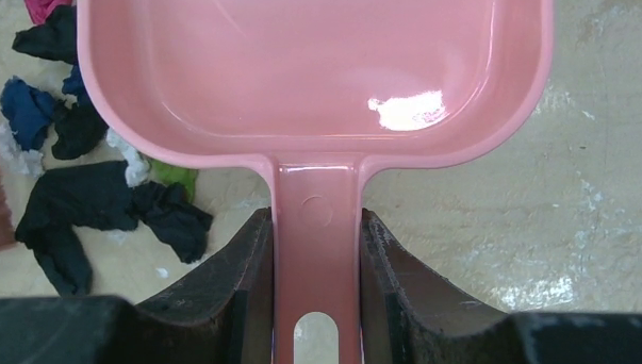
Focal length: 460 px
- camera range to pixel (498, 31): 14.6 centimeters
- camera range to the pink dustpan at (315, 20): 14.8 centimeters
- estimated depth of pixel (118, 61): 14.0 centimeters
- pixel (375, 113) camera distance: 15.1 centimeters
